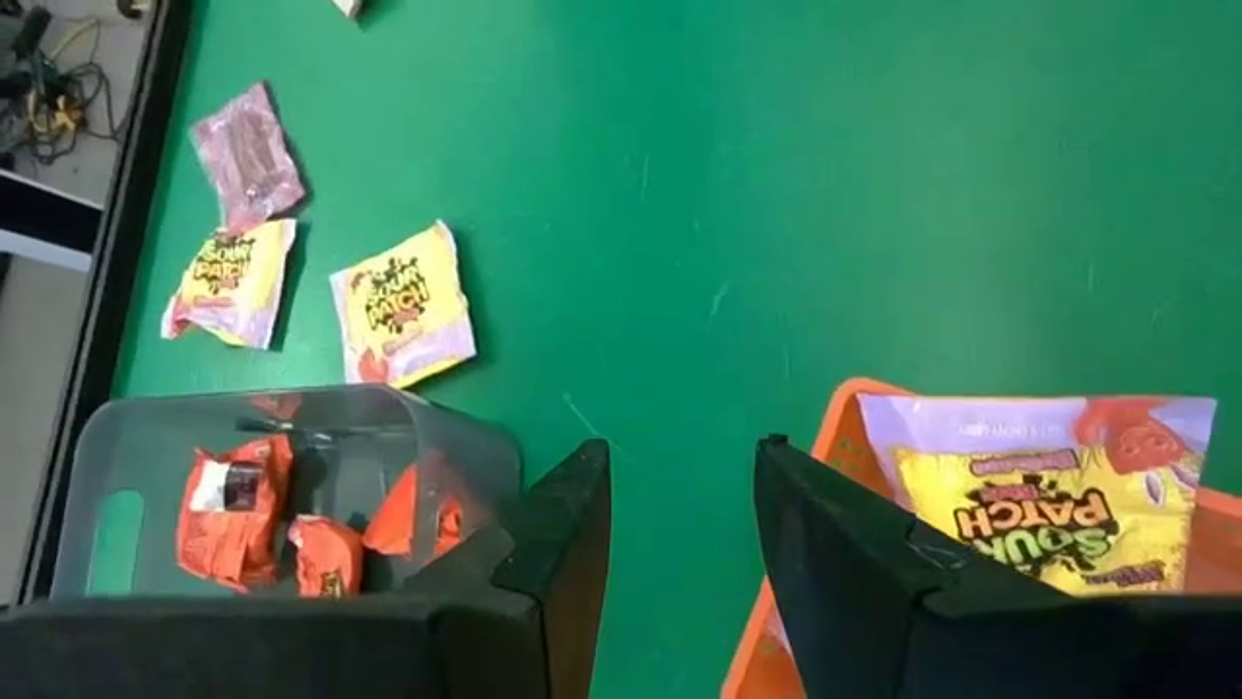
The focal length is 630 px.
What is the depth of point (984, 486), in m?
0.176
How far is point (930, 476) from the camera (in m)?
0.183
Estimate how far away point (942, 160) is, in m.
0.250
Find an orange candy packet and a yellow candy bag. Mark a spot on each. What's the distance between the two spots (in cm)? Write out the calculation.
Orange candy packet: pixel (239, 478), depth ≈ 31.8 cm
Yellow candy bag: pixel (408, 336), depth ≈ 32.1 cm
Offset across the image ≈ 11.2 cm
Depth offset = 32.1 − 31.8 = 0.3 cm
Straight-line distance = √(offset across the image² + depth offset²) = √(11.2² + 0.3²) = 11.2 cm
